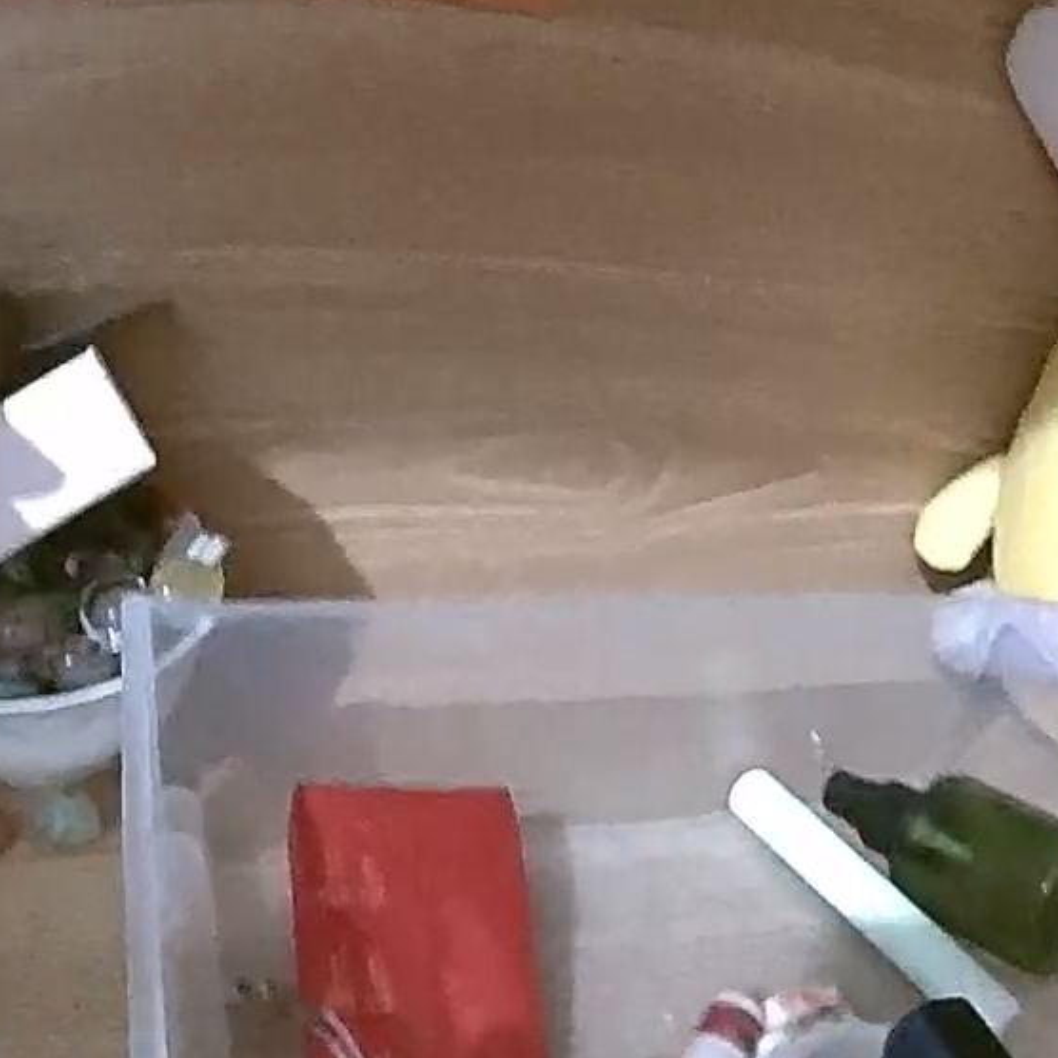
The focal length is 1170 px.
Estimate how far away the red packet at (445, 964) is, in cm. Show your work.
Real size ≈ 5.4 cm
Edge pixels: (299, 968), (533, 963)
Size in pixels = sqrt((533 - 299)^2 + (968 - 963)^2) = 234 px
Distance from the camera = focal length * real size / size in pixels = 1170 * 5.4 / 234 = 27.0 cm
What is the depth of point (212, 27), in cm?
28.8
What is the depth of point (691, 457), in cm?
41.1
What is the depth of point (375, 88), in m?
0.310
